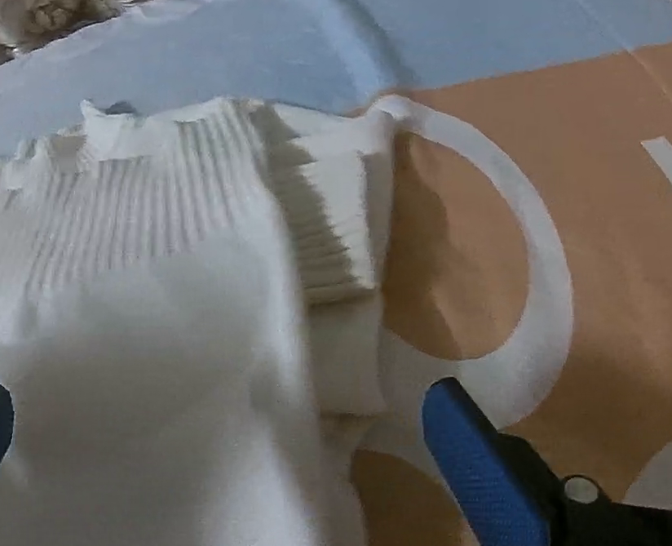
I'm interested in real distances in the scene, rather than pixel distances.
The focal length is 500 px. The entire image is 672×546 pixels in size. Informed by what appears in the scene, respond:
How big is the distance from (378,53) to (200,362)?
0.192 meters

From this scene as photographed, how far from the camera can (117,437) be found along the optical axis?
0.516 feet

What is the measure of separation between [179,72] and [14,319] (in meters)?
0.201

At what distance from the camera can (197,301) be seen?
0.582 feet

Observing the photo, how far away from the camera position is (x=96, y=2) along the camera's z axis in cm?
60.4

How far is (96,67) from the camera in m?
0.345

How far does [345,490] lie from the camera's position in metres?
0.141

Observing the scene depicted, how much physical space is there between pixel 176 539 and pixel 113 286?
10.4 cm

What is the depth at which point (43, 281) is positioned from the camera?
0.198m

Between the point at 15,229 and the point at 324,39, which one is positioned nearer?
the point at 15,229

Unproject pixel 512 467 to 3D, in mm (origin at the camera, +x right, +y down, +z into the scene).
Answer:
(34, 35, 83)

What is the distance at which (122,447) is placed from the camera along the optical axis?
6.12 inches

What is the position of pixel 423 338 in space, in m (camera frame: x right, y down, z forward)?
(0.030, 0.022, 0.169)

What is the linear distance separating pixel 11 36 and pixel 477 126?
665 millimetres

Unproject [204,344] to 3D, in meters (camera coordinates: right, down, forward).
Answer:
(-0.045, 0.025, 0.169)

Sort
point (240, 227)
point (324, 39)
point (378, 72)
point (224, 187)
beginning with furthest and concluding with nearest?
point (324, 39)
point (378, 72)
point (224, 187)
point (240, 227)

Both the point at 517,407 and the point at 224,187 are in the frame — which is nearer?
the point at 517,407

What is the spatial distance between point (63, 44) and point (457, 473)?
0.485m

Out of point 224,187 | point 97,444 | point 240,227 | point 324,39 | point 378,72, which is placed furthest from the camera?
point 324,39

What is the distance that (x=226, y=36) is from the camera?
318mm

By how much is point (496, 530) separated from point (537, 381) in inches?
3.12

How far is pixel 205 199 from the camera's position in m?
0.209

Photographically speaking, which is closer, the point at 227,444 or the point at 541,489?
the point at 541,489
